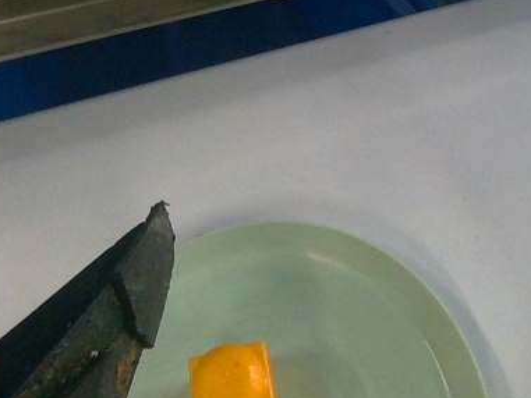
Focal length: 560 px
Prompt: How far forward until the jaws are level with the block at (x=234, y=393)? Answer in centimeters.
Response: Something like 4.2 centimeters.

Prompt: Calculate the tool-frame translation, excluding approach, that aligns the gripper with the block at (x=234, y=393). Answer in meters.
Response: Go 0.048 meters left and 0.109 meters down.

